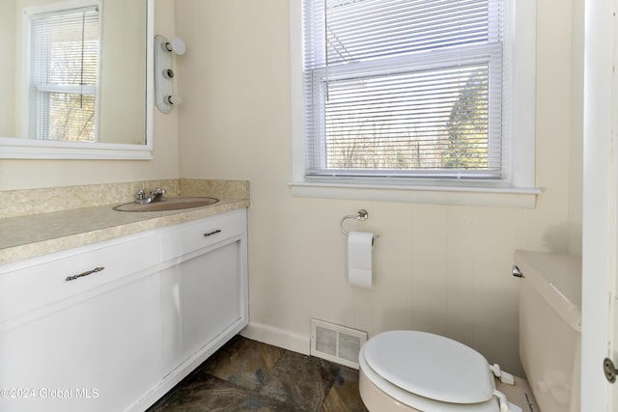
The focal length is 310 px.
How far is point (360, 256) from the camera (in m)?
1.439
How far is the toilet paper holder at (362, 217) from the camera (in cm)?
151.0
